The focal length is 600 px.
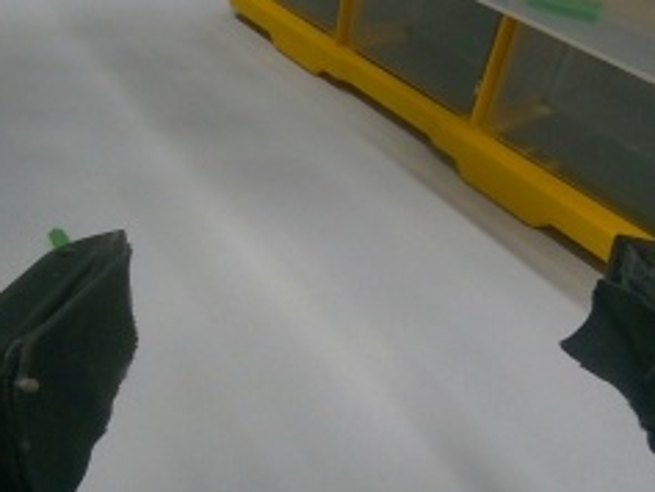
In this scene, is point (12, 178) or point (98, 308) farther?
point (12, 178)

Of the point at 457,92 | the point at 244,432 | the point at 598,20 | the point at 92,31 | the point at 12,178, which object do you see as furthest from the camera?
the point at 92,31

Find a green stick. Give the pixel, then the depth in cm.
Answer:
(562,1), 19.1 cm

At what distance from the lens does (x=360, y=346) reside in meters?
0.240

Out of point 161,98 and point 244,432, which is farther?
point 161,98

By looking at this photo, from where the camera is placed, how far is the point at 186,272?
0.848 ft

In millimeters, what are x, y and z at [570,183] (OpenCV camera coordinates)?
(119, -31, 298)

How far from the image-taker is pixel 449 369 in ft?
0.777

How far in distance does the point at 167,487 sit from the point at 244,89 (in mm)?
269

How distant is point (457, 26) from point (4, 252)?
0.252 m

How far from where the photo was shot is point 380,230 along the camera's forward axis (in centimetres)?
29.6

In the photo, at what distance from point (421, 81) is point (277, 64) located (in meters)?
0.113

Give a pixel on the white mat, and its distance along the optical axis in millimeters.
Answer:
(272,319), 245 millimeters

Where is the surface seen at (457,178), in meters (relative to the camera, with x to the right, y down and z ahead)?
(0.072, -0.038, 0.339)

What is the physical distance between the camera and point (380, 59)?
0.378 m

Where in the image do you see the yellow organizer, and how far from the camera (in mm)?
(548, 186), 298 mm

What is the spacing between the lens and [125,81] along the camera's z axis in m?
0.378

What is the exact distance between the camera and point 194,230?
0.280 meters

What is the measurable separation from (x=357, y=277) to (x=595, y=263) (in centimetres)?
12.0

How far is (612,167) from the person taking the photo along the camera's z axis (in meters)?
0.280
